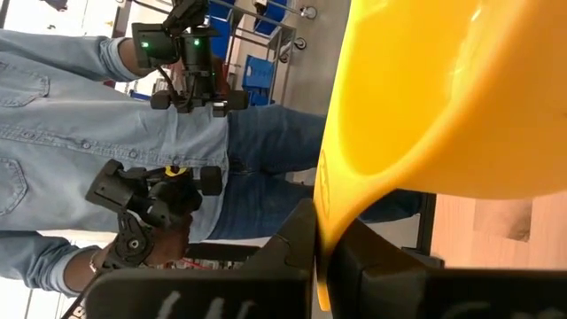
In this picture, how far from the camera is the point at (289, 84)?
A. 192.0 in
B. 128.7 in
B.
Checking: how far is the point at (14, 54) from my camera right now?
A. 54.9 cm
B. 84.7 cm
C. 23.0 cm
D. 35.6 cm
A.
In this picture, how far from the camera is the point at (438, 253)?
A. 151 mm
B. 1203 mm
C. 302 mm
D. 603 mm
C.
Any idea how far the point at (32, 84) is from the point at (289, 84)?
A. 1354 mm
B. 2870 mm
B.
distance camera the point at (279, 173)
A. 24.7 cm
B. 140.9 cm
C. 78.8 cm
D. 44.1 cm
C.
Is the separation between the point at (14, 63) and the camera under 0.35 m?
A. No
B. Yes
A.
